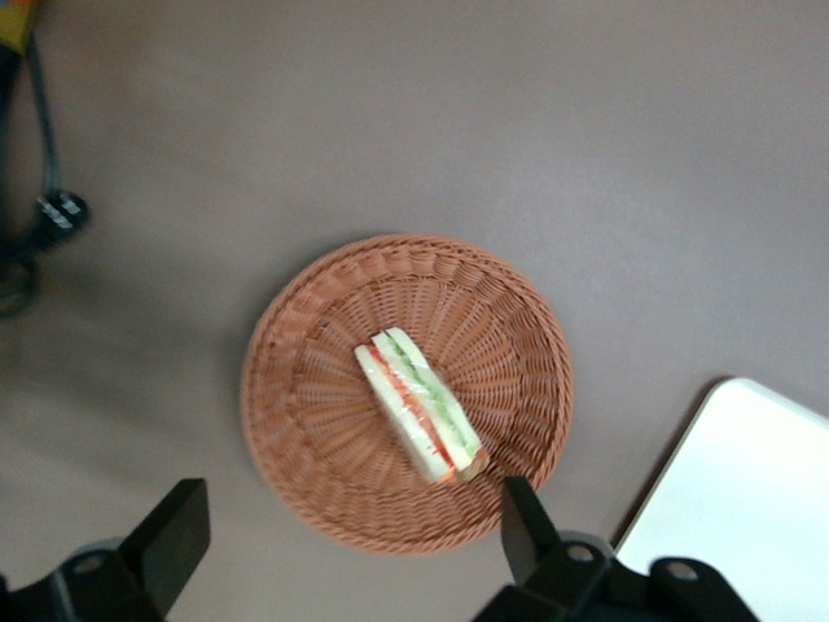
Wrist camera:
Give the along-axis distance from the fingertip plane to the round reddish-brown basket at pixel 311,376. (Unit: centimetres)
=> 30.9 centimetres.
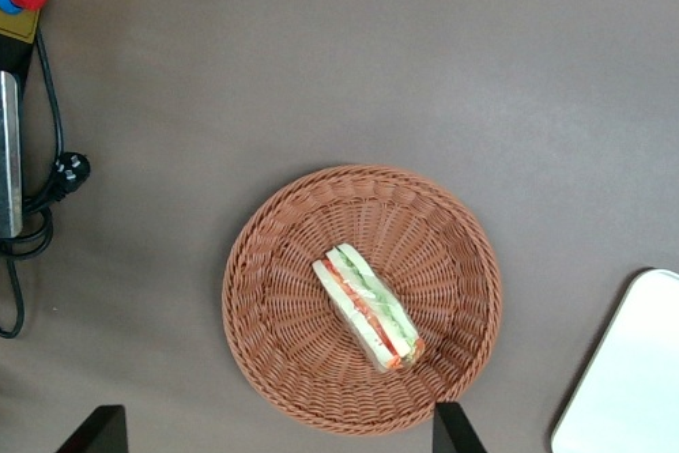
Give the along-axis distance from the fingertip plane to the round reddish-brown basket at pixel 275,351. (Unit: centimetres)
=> 41.2 centimetres.
